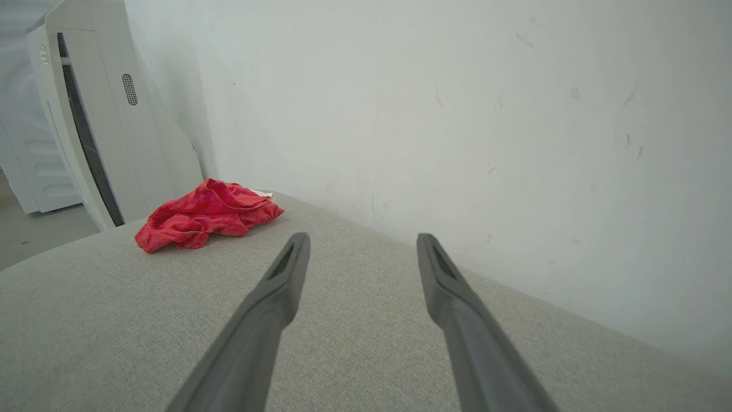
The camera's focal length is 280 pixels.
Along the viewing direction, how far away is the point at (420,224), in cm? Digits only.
61.4

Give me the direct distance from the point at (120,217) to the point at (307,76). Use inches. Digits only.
31.4

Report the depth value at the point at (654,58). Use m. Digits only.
0.324

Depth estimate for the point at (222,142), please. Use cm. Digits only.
100.4

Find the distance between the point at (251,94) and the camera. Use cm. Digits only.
81.3

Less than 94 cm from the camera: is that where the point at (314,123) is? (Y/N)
Y.

